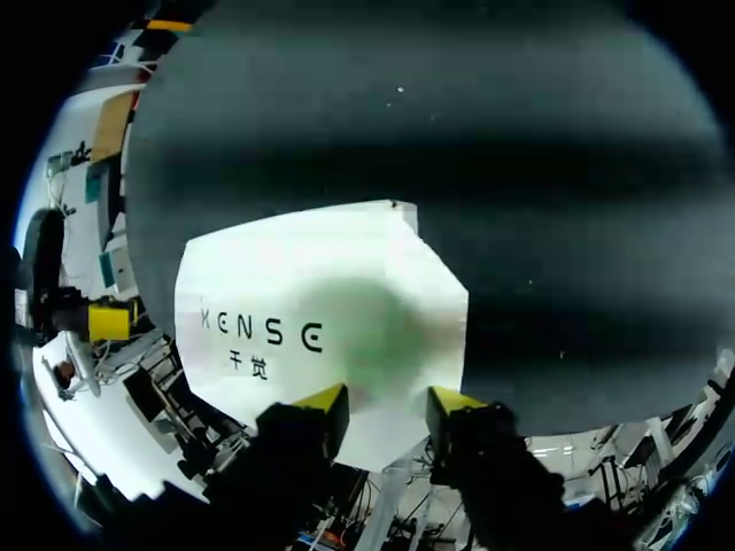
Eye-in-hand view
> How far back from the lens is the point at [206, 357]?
~14.9cm
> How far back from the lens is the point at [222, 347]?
~14.0cm
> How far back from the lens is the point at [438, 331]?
~10.5cm
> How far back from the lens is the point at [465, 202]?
~12.5cm
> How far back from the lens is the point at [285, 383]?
~12.2cm
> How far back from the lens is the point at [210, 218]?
~19.5cm
